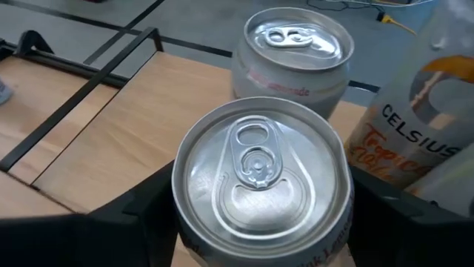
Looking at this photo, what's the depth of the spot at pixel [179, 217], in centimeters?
7.6 cm
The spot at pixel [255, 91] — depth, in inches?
4.8 in
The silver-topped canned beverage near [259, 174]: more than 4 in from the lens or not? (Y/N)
N
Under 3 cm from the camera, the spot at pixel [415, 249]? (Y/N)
N
